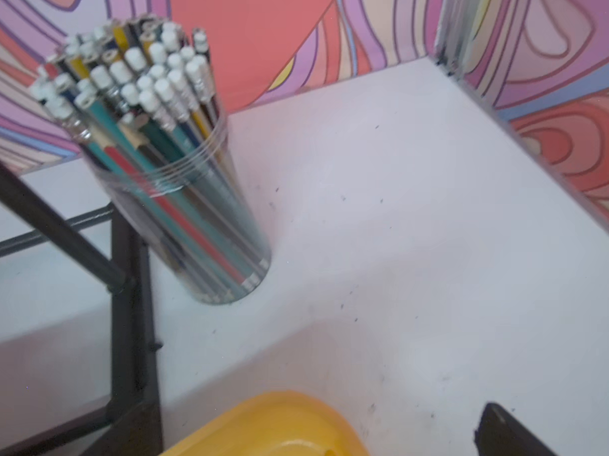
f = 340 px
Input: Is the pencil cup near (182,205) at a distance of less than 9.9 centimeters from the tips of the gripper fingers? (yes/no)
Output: no
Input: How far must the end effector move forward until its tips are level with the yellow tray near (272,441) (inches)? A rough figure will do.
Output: 3
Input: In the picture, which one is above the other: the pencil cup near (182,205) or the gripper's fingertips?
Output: the pencil cup near (182,205)
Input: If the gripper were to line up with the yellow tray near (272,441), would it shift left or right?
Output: left
